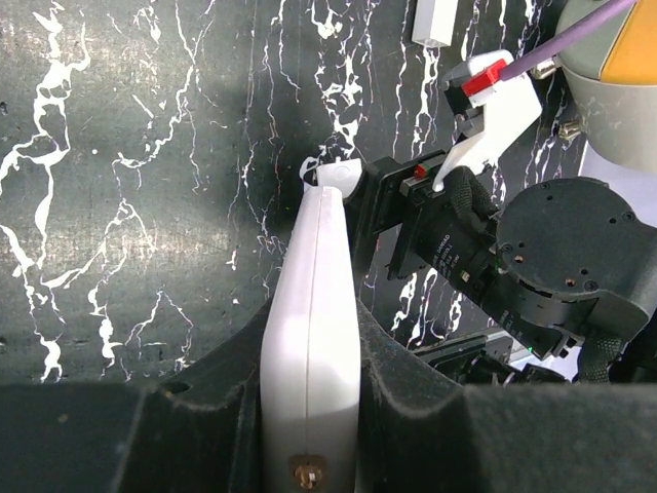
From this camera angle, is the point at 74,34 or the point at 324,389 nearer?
the point at 324,389

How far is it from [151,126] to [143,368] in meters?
0.17

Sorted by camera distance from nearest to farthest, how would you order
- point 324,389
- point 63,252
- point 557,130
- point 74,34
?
point 324,389 < point 74,34 < point 63,252 < point 557,130

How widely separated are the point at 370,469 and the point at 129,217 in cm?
25.6

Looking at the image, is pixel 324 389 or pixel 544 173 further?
pixel 544 173

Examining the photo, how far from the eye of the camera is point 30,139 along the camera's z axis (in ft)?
0.80

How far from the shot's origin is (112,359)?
0.997ft

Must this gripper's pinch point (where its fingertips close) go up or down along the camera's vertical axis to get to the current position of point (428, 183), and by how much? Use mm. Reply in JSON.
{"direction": "up", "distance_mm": 59}

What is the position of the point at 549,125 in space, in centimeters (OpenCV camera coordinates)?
(30.2, -16.4, 60.7)

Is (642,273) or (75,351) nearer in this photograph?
(642,273)

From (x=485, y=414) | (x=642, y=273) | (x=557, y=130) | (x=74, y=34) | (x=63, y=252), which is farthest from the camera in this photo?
(x=557, y=130)

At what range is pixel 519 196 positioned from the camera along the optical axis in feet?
0.69

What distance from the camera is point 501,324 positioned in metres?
0.27

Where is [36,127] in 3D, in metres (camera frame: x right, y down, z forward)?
(-0.164, -0.066, 0.244)

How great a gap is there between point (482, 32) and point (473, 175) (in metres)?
0.26

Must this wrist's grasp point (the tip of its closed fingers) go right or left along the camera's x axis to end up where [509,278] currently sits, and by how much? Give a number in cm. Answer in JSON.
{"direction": "right", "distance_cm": 9.1}

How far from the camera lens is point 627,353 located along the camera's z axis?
0.770ft

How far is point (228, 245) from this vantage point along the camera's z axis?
340mm

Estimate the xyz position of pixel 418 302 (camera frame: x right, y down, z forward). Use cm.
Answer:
(10.4, 6.5, 51.6)

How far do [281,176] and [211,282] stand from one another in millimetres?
100

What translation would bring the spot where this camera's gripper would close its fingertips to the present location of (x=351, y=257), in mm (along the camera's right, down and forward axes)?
(20, -12, 162)

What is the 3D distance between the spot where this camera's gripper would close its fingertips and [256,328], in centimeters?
4.2

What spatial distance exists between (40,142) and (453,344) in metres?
0.51

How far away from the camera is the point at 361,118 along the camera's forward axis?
393 mm

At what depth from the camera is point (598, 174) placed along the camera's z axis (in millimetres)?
740

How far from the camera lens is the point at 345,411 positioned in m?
0.07

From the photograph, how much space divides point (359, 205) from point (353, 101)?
13.0cm
